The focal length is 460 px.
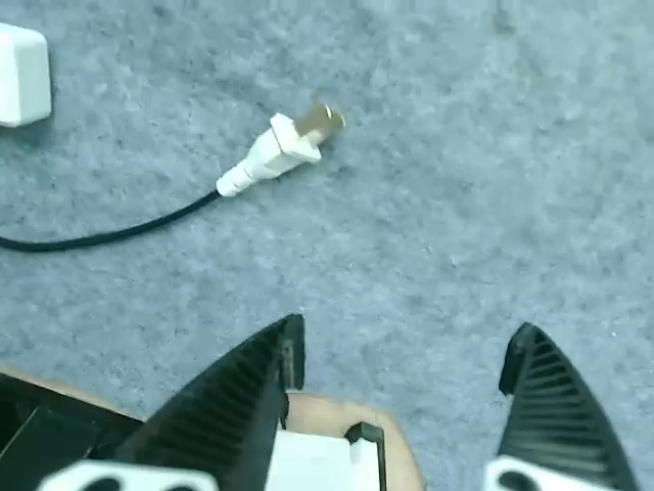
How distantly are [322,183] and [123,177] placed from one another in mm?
78

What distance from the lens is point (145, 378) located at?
0.730ft

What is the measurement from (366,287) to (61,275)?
13.1cm

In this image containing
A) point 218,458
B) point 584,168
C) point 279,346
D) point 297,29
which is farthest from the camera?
point 584,168

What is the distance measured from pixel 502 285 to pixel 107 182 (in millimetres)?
167

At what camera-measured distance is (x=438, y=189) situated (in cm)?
18.0

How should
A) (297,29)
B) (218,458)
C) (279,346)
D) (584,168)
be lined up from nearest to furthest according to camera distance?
(218,458), (279,346), (297,29), (584,168)

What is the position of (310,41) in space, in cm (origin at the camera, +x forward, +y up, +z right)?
(15.8, 7.0, -1.0)

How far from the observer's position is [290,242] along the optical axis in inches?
7.50

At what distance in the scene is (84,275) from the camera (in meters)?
0.199

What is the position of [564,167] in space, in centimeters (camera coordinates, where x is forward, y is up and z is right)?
(17.7, 3.0, 8.6)

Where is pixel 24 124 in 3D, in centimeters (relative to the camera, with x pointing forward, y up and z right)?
(17.2, 4.5, -11.7)

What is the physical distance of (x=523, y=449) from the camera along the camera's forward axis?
8.2 cm

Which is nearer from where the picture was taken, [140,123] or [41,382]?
[140,123]

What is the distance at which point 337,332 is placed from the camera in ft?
0.689

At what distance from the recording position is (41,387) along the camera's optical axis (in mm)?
227

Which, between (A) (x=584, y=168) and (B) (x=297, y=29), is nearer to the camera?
(B) (x=297, y=29)

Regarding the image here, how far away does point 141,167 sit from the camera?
0.178 meters

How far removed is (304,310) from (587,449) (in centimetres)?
13.7

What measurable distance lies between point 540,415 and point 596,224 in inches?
4.89

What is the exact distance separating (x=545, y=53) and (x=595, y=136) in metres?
0.037

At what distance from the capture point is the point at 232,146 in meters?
0.174

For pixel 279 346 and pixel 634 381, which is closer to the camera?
pixel 279 346
